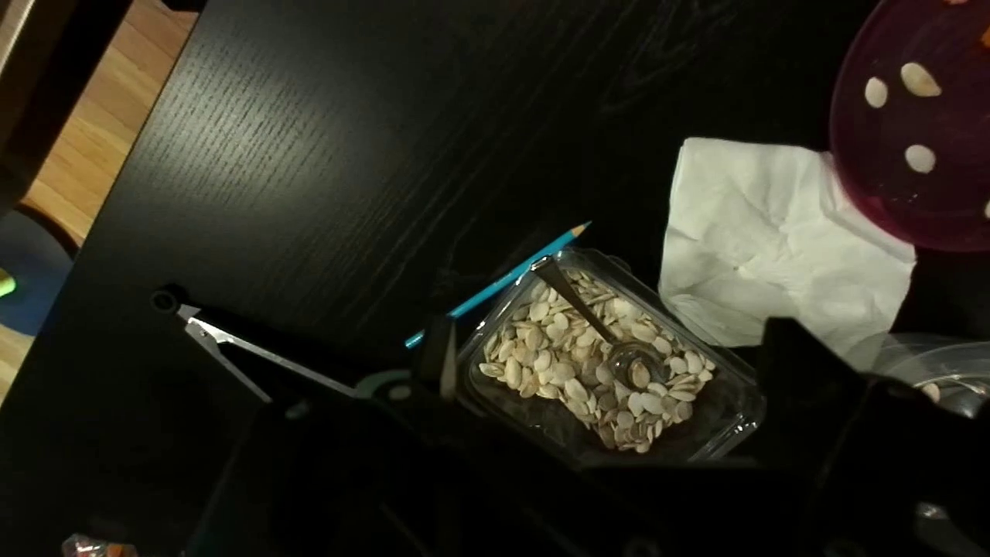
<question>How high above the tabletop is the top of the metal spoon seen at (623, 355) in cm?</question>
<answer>approximately 8 centimetres</answer>
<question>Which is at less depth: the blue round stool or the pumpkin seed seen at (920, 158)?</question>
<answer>the pumpkin seed</answer>
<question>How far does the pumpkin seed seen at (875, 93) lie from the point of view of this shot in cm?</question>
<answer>approximately 35 centimetres</answer>
